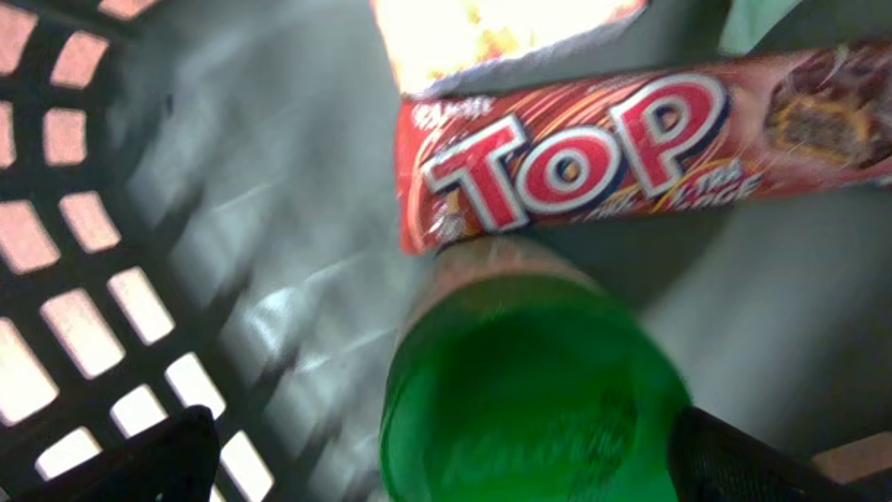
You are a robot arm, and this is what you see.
How far is the red snack packet located at (633, 144) laterally from where the fingertips are (centimetres)?
right: 5.9 centimeters
Let me know the depth of the red snack packet located at (633, 144). (in centimetres)
14.4 centimeters
